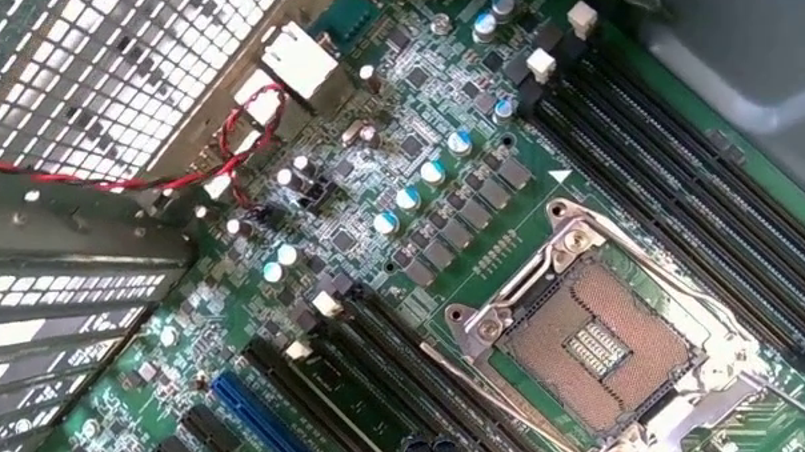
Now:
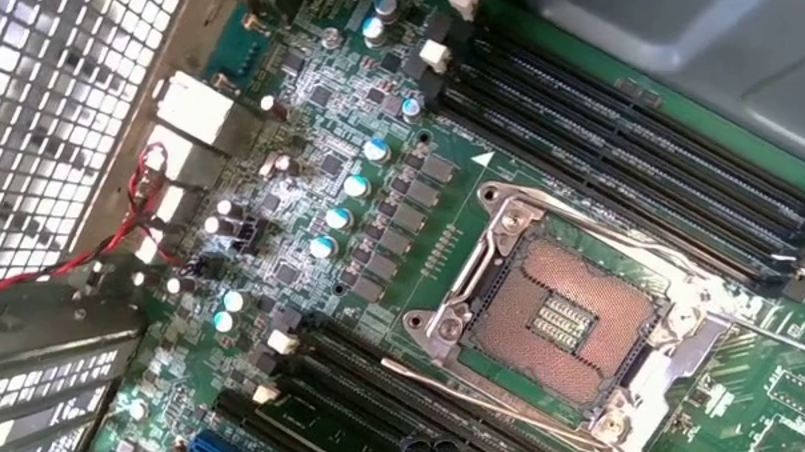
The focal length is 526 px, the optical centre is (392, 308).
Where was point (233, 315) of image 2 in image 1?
[283, 268]
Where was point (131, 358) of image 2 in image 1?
[173, 285]
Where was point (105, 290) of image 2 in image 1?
[165, 215]
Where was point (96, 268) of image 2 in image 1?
[167, 192]
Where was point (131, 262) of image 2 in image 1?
[195, 194]
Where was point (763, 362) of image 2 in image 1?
[780, 431]
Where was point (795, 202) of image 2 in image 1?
out of view
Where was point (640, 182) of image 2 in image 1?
[706, 232]
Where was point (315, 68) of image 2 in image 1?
[418, 49]
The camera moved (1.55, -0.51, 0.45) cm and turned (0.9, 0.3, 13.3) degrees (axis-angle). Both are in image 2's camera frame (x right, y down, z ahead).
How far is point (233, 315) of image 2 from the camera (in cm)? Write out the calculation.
In image 1: (283, 268)
Lens distortion: small
Corrected for the turn = (283, 268) rotated by (-0.9, -0.3, -13.3) degrees = (275, 303)
Parallax in x = 275 - 233 = 42 px
Pixels from centre = 275 - 392 = -117 px
Depth = (focal length * move right - pixels from centre * move ahead) / parallax = (526 * 1.55 - (-117) * 0.45) / 42 = (815.3 - (-52.65)) / 42 = 867.95 / 42 = 20.7 cm
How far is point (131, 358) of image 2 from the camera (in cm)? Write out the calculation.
In image 1: (173, 285)
Lens distortion: small
Corrected for the turn = (173, 285) rotated by (-0.9, -0.3, -13.3) degrees = (171, 345)
Parallax in x = 171 - 131 = 40 px
Pixels from centre = 171 - 392 = -221 px
Depth = (focal length * move right - pixels from centre * move ahead) / parallax = (526 * 1.55 - (-221) * 0.45) / 40 = (815.3 - (-99.45)) / 40 = 914.75 / 40 = 22.9 cm
